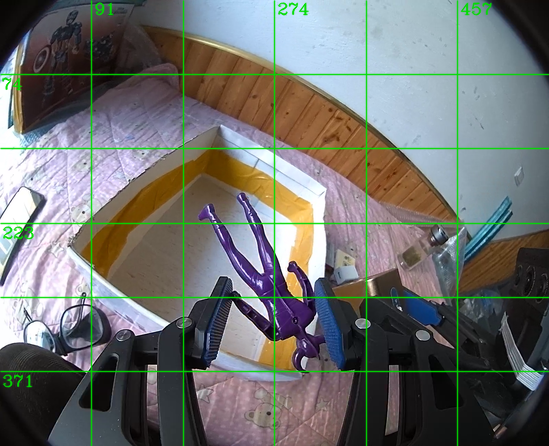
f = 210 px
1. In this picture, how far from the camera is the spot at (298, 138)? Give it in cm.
69.0 cm.
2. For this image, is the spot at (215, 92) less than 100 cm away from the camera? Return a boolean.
True
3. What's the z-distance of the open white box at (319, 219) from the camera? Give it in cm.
31.1 cm, roughly.
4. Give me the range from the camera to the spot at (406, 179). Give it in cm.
Estimated at 70.9 cm.
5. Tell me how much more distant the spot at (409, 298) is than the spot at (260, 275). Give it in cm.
Close to 2.6 cm.
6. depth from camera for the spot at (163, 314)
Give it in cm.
Estimated at 22.5 cm.
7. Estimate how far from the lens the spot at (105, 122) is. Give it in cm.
35.7 cm, roughly.
